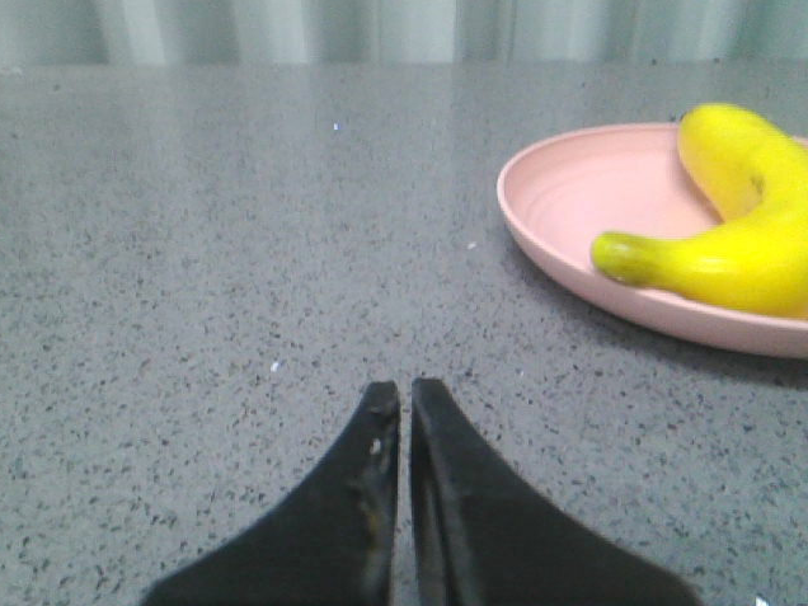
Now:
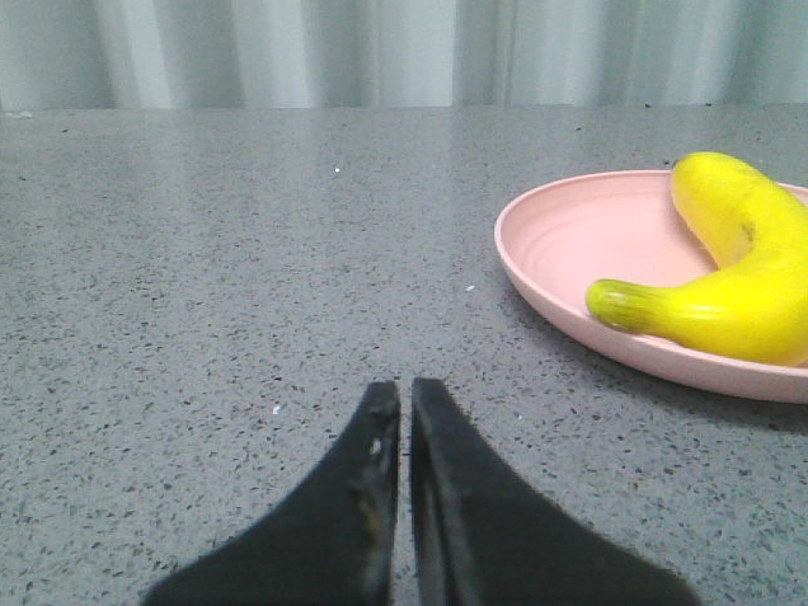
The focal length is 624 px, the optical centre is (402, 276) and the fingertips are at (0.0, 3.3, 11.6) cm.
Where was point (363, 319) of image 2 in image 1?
[363, 277]
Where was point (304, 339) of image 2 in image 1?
[302, 297]
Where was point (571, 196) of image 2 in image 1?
[575, 151]
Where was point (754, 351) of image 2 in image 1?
[761, 304]
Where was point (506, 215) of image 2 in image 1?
[508, 171]
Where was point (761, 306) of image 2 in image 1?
[770, 259]
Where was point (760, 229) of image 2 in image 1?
[769, 181]
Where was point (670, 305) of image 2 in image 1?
[676, 258]
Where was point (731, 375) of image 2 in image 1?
[736, 330]
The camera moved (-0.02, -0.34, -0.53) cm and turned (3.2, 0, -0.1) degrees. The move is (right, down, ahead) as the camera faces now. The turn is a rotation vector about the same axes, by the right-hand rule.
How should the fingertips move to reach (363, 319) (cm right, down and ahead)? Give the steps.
Match in image 1: (363, 277)
Lens distortion: small
Corrected for the turn = (363, 277) rotated by (-3.2, 0, 0.1) degrees = (363, 312)
Disparity in y = 312 - 319 = -7 px, too small to triangulate
Estimated depth ≈ 27.6 cm
Right of the camera = (x - centre x) * depth / focal length = (363 - 402) * 27.6 / 624 = -1.7 cm
Down from the camera = (y - centre y) * depth / focal length = (319 - 276) * 27.6 / 624 = 1.9 cm
Offset = (right, down, depth) - fingertips = (-1.7, 1.9, 27.6) - (0.0, 3.3, 11.6) = (-1.7, -1.4, 16.0) cm
Would closing now pinch that exact spot? no
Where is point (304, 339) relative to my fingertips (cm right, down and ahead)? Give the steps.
Match in image 1: (302, 297)
Lens distortion: small
Corrected for the turn = (302, 297) rotated by (-3.2, 0, 0.1) degrees = (302, 332)
Disparity in y = 332 - 339 = -7 px, too small to triangulate
Estimated depth ≈ 26.2 cm
Right of the camera = (x - centre x) * depth / focal length = (304 - 402) * 26.2 / 624 = -4.1 cm
Down from the camera = (y - centre y) * depth / focal length = (339 - 276) * 26.2 / 624 = 2.6 cm
Offset = (right, down, depth) - fingertips = (-4.1, 2.6, 26.2) - (0.0, 3.3, 11.6) = (-4.1, -0.7, 14.6) cm
Would closing now pinch that exact spot? no
